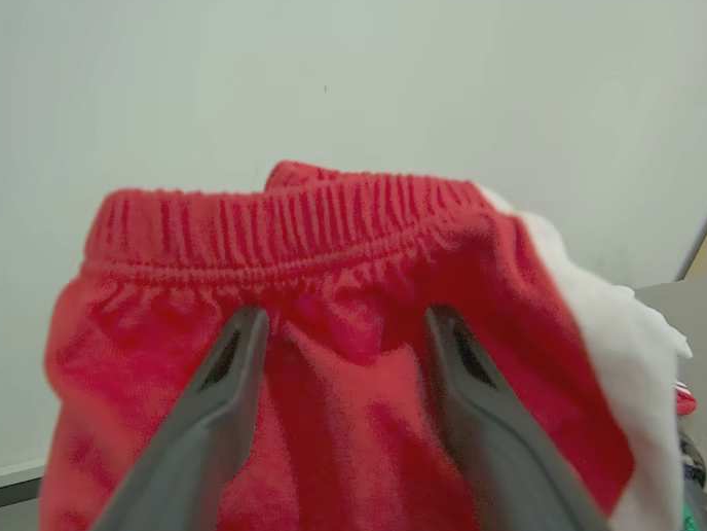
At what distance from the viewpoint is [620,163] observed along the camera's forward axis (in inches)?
45.62

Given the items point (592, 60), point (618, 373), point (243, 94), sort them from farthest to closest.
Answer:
point (592, 60)
point (243, 94)
point (618, 373)

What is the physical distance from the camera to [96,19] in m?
0.501

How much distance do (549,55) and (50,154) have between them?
2.595 ft

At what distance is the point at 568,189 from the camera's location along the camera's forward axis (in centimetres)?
109.8

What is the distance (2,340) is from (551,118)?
955 mm

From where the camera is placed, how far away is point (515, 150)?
3.101ft

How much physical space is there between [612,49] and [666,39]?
17.5cm

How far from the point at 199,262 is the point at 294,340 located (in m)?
0.027

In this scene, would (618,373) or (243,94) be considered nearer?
(618,373)

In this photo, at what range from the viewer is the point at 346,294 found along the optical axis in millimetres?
107

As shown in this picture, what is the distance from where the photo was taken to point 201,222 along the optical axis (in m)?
0.108

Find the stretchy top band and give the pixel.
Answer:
[292, 228]

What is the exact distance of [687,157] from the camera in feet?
4.361

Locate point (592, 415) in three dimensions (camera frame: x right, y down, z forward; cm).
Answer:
(4.8, 3.0, 10.1)

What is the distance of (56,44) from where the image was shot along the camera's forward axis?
49.1 cm

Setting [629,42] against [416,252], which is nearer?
[416,252]

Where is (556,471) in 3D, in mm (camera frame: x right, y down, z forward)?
(28, 28, 68)
